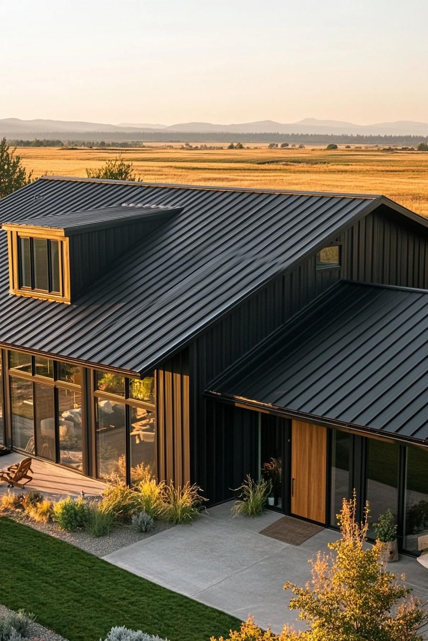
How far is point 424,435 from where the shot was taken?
1360 cm

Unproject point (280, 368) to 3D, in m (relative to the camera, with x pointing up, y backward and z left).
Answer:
(-0.99, -16.69, -1.35)

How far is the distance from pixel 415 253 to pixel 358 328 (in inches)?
241

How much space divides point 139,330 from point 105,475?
11.4 feet

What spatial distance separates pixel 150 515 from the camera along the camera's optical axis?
15.9 metres

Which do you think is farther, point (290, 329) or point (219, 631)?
point (290, 329)

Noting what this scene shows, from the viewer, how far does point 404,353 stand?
52.0ft

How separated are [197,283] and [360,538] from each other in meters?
7.12

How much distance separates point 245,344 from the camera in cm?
1722

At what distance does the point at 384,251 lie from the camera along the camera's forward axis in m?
21.0

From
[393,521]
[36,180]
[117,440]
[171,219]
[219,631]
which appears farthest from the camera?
[36,180]

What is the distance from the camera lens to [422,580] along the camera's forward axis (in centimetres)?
1364

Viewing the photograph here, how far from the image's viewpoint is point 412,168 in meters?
64.8

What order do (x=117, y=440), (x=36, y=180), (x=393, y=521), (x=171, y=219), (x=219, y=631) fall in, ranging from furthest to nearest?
(x=36, y=180) → (x=171, y=219) → (x=117, y=440) → (x=393, y=521) → (x=219, y=631)

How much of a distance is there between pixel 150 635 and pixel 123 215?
488 inches

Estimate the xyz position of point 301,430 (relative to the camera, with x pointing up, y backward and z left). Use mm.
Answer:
(-2148, -15953, -1700)

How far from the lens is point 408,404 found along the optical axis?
14.4 m

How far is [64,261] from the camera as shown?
19844 millimetres

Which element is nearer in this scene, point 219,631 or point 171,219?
point 219,631

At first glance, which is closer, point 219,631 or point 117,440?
point 219,631

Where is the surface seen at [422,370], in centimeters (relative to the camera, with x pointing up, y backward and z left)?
(-93, -1516, -386)

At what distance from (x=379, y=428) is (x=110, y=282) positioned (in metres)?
8.43

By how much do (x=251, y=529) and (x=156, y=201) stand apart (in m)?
11.5
